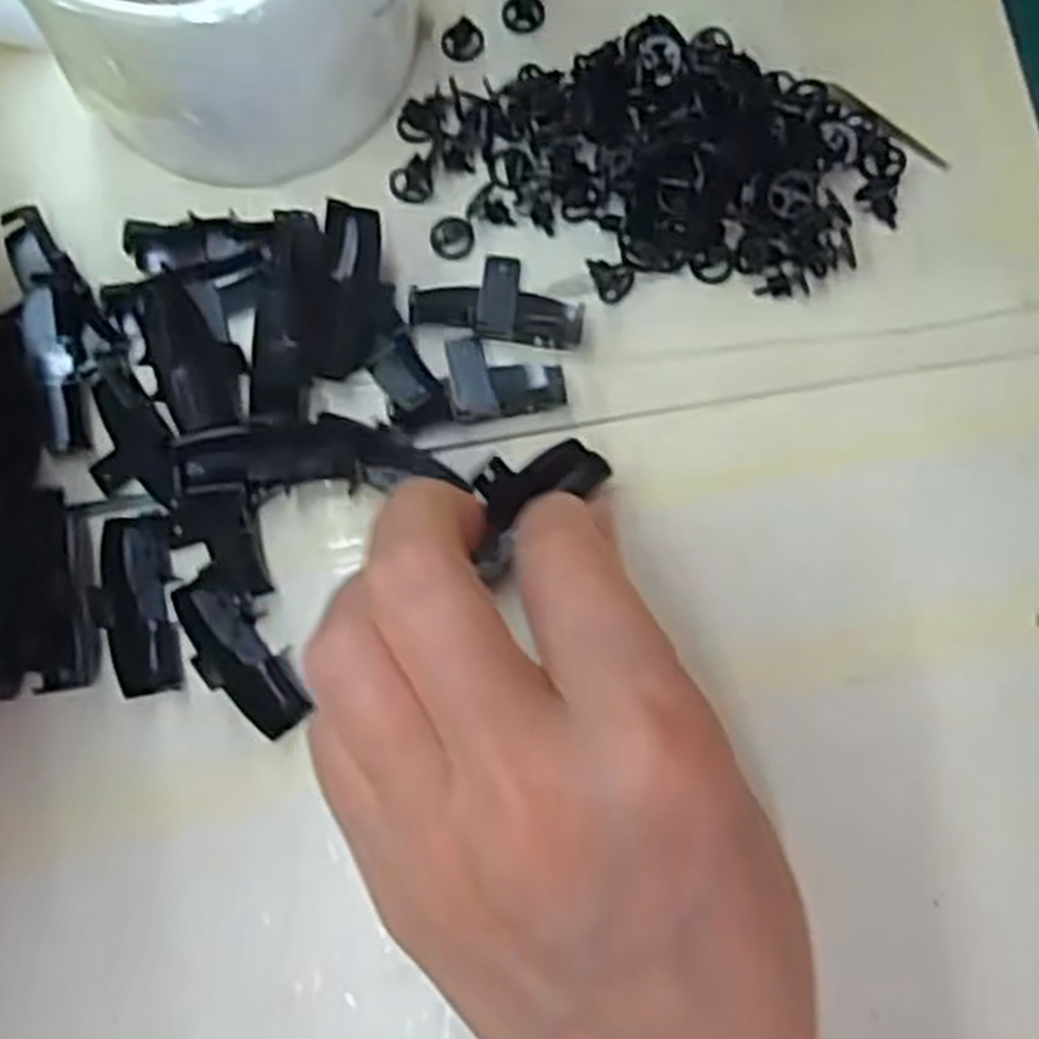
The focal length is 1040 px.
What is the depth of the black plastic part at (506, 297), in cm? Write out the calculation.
Endpoints: (409, 292), (584, 320)
Physical size ≈ 4.3 cm
Size in the image = √((584 - 409)² + (320 - 292)²) = 177 px
Distance = focal length · physical size / size in the image = 1040 · 4.3 / 177 = 25.3 cm
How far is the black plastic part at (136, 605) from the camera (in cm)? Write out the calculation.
Endpoints: (131, 516), (147, 695)
Physical size ≈ 4.1 cm
Size in the image = √((147 - 131)² + (695 - 516)²) = 180 px
Distance = focal length · physical size / size in the image = 1040 · 4.1 / 180 = 23.7 cm
